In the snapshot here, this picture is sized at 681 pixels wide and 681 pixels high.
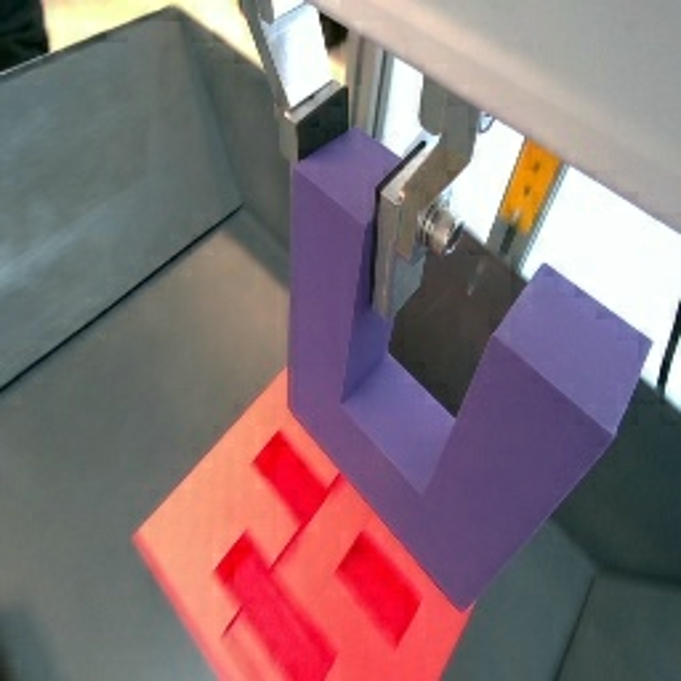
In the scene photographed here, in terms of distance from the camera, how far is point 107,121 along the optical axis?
496 millimetres

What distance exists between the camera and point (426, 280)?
0.437 m

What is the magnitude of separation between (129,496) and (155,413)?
0.227ft

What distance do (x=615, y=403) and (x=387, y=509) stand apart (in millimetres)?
103

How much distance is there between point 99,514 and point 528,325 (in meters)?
0.416

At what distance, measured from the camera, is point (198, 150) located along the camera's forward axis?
1.824 feet

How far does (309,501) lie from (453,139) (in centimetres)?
30.5

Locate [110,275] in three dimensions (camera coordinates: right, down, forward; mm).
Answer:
(-267, -58, 495)

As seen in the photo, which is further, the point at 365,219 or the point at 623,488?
the point at 623,488

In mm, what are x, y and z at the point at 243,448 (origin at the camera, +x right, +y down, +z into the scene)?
(-81, 74, 377)

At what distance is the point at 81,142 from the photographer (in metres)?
0.479

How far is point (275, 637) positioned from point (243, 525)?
0.070m

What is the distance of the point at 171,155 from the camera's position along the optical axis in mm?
538

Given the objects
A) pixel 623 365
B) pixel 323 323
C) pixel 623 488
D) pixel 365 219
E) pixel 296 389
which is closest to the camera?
pixel 623 365

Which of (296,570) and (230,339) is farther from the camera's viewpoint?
(230,339)

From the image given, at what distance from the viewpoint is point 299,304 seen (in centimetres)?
16.3

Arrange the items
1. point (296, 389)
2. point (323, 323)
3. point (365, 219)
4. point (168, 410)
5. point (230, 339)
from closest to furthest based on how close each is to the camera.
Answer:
1. point (365, 219)
2. point (323, 323)
3. point (296, 389)
4. point (168, 410)
5. point (230, 339)

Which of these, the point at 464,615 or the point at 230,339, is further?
the point at 230,339

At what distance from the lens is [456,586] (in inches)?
6.59

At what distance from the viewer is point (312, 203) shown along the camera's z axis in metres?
0.134

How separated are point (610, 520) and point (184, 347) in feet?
1.503

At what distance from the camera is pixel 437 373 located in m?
0.461

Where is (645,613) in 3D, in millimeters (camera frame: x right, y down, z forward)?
(268, 176, 353)
